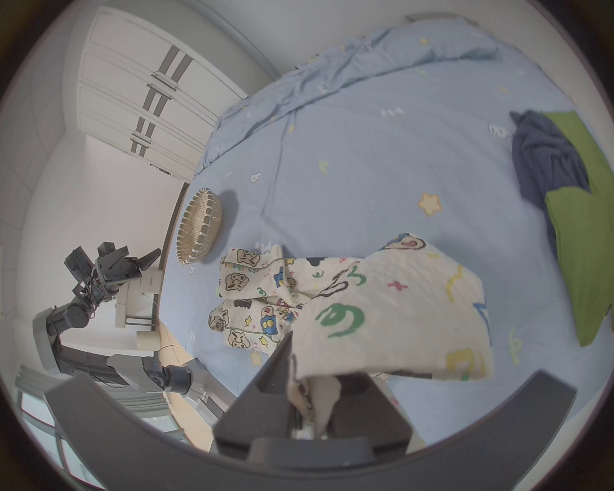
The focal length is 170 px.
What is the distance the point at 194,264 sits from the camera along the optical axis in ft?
1.841

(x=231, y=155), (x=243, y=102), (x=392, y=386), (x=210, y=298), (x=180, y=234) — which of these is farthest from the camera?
(x=243, y=102)

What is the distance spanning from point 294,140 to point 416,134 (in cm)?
32.1

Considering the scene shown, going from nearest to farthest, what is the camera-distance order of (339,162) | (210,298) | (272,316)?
(272,316), (339,162), (210,298)

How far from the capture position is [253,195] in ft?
1.482

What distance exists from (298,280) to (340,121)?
0.389 m

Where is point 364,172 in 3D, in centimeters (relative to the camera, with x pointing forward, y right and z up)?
(28.2, 10.7, 13.5)

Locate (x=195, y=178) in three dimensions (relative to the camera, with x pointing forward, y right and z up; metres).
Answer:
(0.939, -0.745, 0.453)

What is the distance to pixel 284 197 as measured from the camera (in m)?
0.379

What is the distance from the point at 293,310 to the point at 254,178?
0.418m

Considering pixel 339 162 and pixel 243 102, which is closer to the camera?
pixel 339 162

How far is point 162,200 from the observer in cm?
241.9

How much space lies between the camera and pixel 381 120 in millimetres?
288

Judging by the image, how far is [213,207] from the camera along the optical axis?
44.7cm

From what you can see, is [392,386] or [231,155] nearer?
[392,386]

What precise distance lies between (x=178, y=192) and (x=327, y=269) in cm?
372.0

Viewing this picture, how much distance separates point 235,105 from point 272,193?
980mm

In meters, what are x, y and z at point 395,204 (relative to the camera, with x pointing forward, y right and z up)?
(0.239, 0.141, 0.065)

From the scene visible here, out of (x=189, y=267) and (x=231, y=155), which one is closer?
(x=189, y=267)

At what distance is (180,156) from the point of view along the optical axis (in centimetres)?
139.5

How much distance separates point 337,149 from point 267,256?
27.9 centimetres

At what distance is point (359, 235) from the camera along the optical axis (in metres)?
0.260

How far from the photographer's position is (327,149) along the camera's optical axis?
0.347 meters
